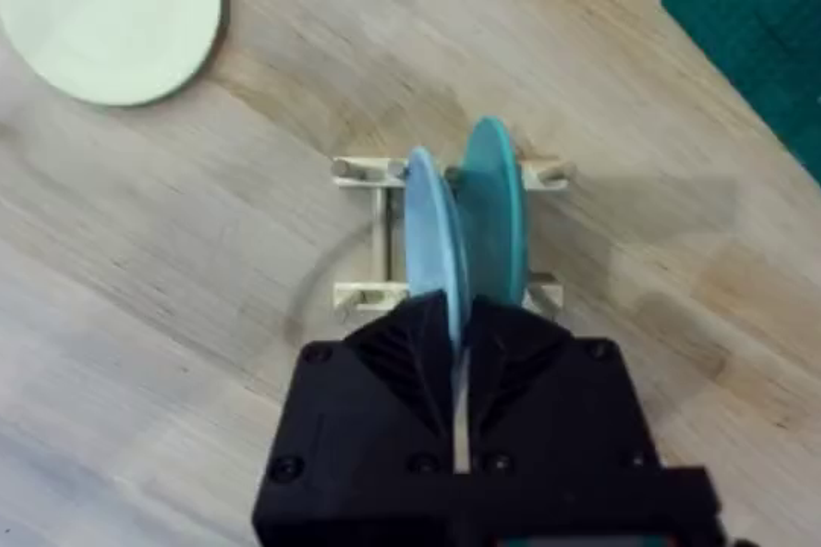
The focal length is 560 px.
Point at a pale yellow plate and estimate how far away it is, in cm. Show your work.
Pixel: (110, 46)
Endpoints: (17, 53), (213, 53)
Apparent size = 213 - 17 = 196 px
Real size: about 10.1 cm
Depth = focal length * real size / apparent size = 560 * 10.1 / 196 = 28.9 cm
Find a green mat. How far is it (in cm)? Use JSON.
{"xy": [791, 91], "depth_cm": 31.1}
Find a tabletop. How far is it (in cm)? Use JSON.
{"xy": [145, 304], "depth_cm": 31.6}
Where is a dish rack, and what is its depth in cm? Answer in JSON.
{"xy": [361, 170], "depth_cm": 29.5}
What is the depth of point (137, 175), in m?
0.307
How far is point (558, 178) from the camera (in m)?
0.305
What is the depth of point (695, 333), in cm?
32.8
